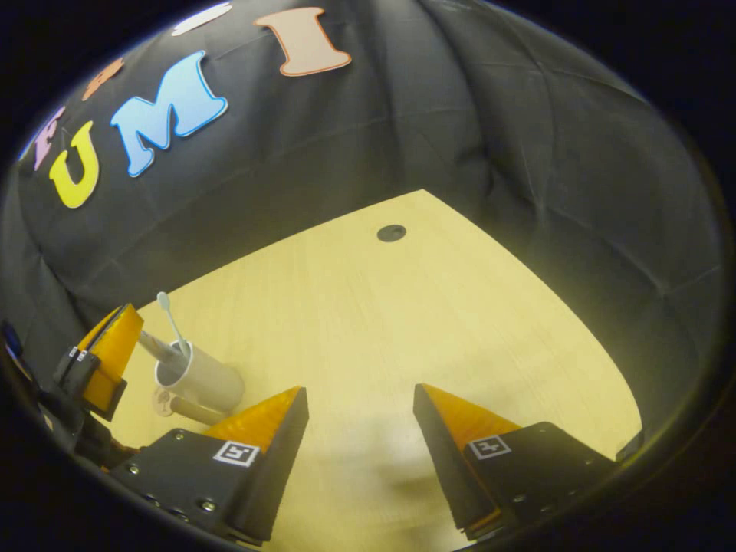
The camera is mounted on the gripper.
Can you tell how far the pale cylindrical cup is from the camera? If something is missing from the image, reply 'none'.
20 cm.
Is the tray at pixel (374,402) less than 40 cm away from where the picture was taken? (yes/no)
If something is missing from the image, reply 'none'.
none
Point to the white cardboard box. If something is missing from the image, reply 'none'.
none
